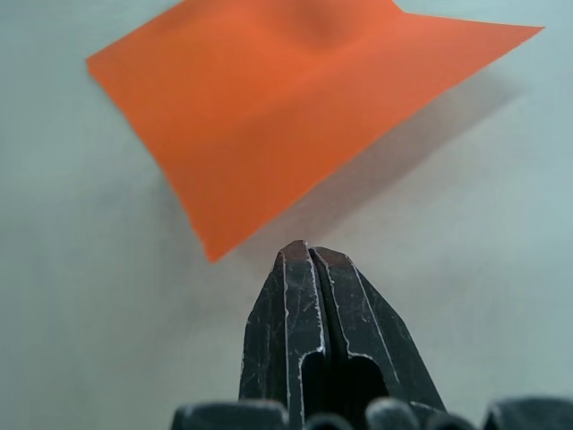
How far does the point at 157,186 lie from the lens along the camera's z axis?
146mm

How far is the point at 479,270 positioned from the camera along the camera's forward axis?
12.8 cm

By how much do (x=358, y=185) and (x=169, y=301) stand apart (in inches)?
3.37

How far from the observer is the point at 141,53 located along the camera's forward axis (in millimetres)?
170

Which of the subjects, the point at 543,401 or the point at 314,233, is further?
the point at 314,233

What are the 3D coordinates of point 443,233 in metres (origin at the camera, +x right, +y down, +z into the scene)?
(0.060, 0.008, 0.134)

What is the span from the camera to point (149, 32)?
0.569 feet

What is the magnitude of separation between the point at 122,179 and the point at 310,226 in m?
0.082

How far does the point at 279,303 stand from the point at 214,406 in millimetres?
24

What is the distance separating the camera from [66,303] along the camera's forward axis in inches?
5.22

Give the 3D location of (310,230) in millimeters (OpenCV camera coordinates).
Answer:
(9, 7, 137)

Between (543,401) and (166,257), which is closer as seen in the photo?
(543,401)

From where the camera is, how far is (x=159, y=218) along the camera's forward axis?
5.57 inches

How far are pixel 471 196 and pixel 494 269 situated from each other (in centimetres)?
2.9

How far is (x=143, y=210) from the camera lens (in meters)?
0.143

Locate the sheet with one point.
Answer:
(269, 107)

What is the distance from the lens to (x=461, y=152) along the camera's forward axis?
143 mm
